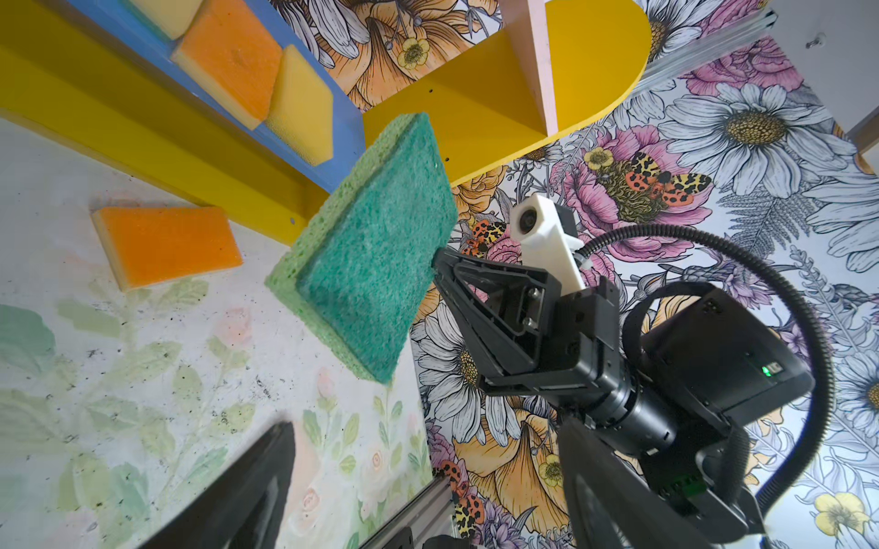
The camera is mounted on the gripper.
Query: If this photo were mirrored left-to-right, would the orange sponge near (163, 244) then appear to the right of the yellow sponge near (300, 113)?
Result: yes
Query: To extend this photo's scene beyond the yellow sponge near (300, 113), continuing away from the gripper, should I add canvas on the right or left edge?
Result: left
Query: If arms enter from the left and right edges of the photo and the nearer arm always does the grasp, should the right arm take the orange sponge near (163, 244)?
Result: no
